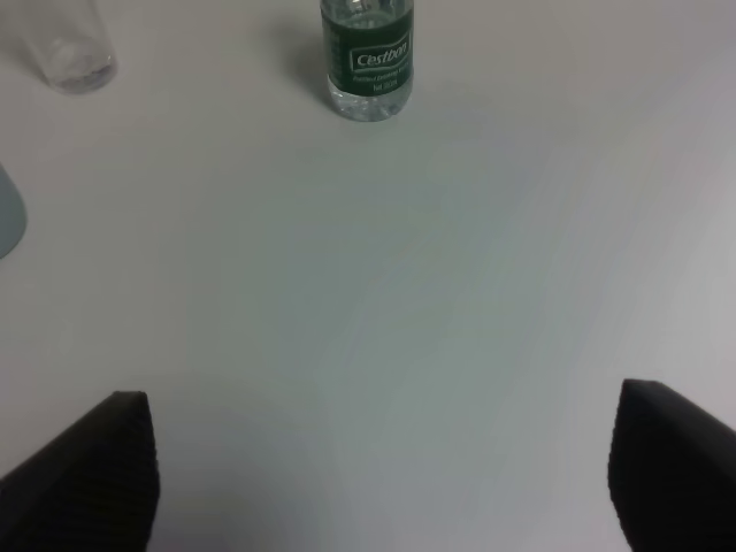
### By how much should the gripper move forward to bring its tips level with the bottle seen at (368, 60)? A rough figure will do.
Roughly 0.37 metres

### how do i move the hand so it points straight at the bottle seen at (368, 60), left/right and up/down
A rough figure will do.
Left 0.00 metres; up 0.03 metres

